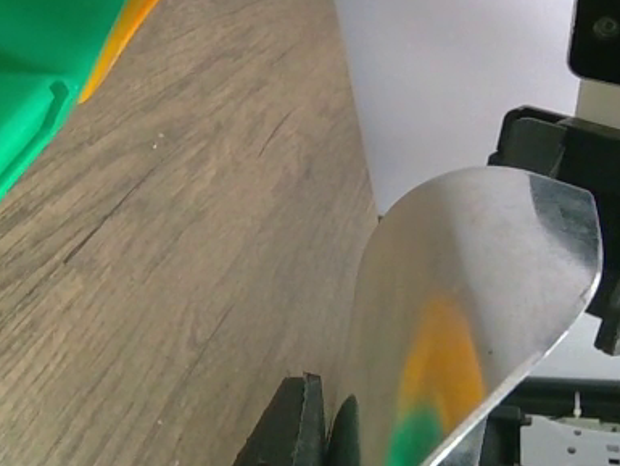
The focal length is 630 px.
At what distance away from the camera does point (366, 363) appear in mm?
82

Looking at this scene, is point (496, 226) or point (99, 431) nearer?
point (496, 226)

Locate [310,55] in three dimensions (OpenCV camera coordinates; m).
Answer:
(0.000, -0.149, 0.521)

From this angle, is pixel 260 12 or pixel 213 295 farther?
pixel 260 12

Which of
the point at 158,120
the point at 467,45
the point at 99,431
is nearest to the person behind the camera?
the point at 99,431

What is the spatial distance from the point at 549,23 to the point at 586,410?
522 mm

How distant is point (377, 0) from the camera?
2.064 ft

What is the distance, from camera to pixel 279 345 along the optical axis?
0.45 m

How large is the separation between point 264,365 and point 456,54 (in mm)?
391

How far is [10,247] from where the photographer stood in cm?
22.9

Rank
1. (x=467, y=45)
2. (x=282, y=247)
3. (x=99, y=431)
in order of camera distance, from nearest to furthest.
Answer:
(x=99, y=431) → (x=282, y=247) → (x=467, y=45)

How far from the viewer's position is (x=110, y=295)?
28.0 cm

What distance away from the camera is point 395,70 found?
66.8 cm

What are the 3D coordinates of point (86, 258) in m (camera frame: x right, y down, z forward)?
(-0.093, 0.010, 0.266)

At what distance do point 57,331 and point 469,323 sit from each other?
0.21 metres

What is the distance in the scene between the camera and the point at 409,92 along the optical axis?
0.68 metres

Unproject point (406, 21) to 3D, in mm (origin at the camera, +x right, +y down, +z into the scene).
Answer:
(100, -218, 633)

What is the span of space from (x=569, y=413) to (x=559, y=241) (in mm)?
861

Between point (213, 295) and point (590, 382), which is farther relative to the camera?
point (590, 382)

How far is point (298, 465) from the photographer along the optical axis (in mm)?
67

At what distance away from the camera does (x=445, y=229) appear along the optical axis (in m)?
0.09

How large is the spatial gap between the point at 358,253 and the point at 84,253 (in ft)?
1.31

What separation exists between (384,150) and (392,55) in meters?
0.12
